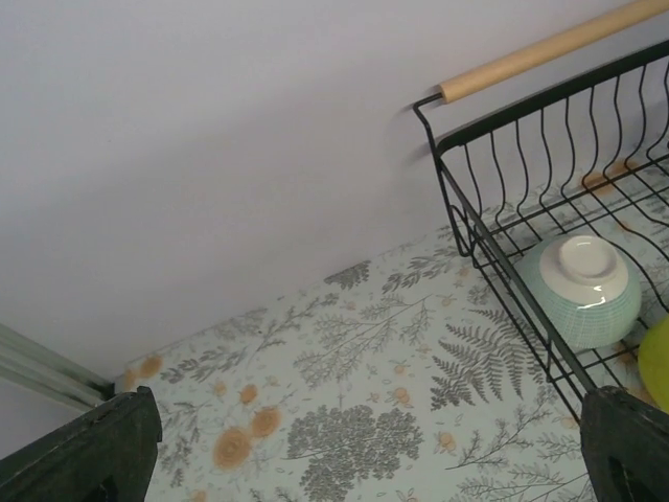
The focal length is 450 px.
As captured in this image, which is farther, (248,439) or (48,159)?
(248,439)

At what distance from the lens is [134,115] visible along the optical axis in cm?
33.9

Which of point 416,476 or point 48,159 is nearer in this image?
point 48,159

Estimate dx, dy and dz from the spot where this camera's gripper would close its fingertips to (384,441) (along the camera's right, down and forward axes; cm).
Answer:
(3.9, 14.2, 31.9)

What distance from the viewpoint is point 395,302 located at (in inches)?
19.65

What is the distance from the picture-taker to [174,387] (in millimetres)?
521

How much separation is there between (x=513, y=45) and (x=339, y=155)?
7.08 inches

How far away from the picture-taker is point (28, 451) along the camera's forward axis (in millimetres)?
70

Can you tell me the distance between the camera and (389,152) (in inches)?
17.05

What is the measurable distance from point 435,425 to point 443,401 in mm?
24

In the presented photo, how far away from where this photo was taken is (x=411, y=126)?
0.417 metres

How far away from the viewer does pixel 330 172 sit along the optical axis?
430mm

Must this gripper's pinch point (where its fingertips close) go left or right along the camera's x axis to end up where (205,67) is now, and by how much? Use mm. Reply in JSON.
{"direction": "left", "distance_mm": 99}

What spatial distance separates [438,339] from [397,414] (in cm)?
8.6

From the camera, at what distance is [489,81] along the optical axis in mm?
377

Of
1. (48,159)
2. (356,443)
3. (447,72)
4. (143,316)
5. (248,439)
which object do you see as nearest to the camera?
(48,159)

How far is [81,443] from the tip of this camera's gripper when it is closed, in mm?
52

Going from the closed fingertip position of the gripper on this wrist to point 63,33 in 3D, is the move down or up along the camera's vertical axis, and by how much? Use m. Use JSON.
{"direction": "up", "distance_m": 0.170}

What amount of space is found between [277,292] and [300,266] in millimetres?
48

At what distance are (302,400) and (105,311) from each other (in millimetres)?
226

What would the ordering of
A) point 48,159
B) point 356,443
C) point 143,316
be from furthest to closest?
point 143,316 > point 356,443 > point 48,159

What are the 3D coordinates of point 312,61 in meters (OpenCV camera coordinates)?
(-0.017, -0.145, 0.346)

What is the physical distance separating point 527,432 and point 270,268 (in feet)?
0.992

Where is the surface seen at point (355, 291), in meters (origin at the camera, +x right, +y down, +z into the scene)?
(0.025, 0.047, 0.524)

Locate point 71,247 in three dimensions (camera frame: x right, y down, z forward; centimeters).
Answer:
(-23.2, -0.3, 41.1)

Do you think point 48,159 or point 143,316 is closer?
point 48,159

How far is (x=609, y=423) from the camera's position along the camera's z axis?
0.080 meters
